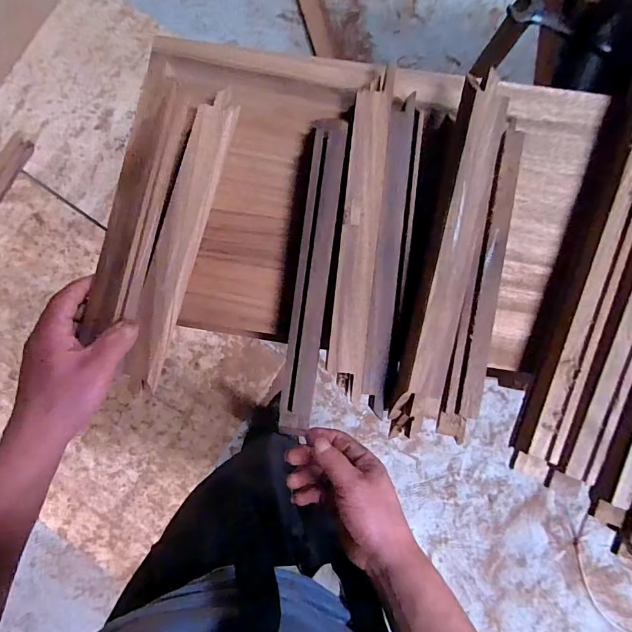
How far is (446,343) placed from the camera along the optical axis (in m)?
0.373

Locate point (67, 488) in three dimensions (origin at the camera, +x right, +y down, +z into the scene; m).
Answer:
(-0.759, 0.528, 1.157)

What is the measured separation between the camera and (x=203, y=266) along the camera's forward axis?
16.58 inches

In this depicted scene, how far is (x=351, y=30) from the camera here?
1.333 m

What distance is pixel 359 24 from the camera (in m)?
1.364

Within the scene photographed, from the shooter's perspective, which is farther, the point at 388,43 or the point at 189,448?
the point at 388,43

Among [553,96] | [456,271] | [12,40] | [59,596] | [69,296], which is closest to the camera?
[69,296]

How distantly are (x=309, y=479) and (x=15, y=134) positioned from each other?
4.609ft

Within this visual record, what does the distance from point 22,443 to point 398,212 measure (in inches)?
14.79

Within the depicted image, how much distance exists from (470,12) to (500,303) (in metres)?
1.373

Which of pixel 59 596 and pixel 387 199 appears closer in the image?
pixel 387 199

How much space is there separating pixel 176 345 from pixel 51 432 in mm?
960

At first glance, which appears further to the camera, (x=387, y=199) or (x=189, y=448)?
(x=189, y=448)

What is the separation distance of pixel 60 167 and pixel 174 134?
110.8cm

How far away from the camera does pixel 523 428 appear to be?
41.5cm

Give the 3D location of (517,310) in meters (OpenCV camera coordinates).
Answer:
(0.208, -0.005, 0.437)

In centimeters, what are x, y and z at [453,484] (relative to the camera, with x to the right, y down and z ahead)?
(42.6, 53.1, 127.9)

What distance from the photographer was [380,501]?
35.5cm

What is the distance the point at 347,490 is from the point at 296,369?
11.8 centimetres

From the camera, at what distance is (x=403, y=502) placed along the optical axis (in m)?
1.276

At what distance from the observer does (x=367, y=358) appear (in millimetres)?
395

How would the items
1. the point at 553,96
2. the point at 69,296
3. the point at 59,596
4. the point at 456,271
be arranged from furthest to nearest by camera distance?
the point at 59,596 > the point at 553,96 > the point at 456,271 > the point at 69,296

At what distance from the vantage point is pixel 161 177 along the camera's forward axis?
365mm
